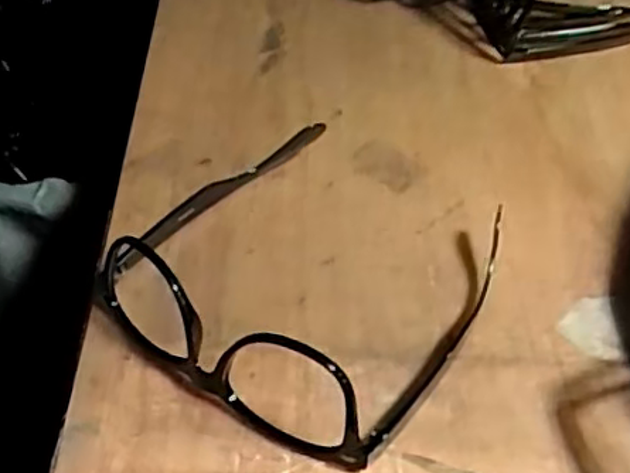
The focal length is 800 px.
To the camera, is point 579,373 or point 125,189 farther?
point 125,189

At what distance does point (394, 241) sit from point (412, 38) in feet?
0.58

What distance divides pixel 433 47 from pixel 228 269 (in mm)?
227

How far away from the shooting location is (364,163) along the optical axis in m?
0.44

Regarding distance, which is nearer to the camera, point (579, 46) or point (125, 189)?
point (125, 189)

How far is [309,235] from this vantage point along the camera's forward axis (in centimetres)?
40.5

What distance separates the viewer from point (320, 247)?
39.9 centimetres

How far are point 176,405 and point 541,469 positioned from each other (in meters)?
0.15

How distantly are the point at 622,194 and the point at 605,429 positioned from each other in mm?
148

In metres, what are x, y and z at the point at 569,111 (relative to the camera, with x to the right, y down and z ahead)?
(0.145, -0.072, 0.474)

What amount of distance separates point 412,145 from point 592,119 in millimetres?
106

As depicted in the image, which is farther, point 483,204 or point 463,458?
point 483,204

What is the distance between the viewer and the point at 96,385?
334mm

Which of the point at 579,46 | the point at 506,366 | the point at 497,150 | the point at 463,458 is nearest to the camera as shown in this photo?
the point at 463,458

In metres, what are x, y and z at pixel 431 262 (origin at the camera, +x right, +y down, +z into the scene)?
(0.056, 0.013, 0.397)

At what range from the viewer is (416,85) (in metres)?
0.49

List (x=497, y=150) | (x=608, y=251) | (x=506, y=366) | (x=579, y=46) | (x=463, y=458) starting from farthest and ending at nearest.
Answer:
(x=579, y=46) > (x=497, y=150) > (x=608, y=251) > (x=506, y=366) > (x=463, y=458)

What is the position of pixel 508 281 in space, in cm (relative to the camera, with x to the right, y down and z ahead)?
(9.2, 2.1, 39.1)

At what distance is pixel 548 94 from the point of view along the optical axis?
48.9cm

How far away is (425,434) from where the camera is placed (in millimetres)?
327

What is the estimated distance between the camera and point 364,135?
17.98 inches

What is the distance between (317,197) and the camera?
0.43 meters

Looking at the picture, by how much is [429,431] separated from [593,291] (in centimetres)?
11.8
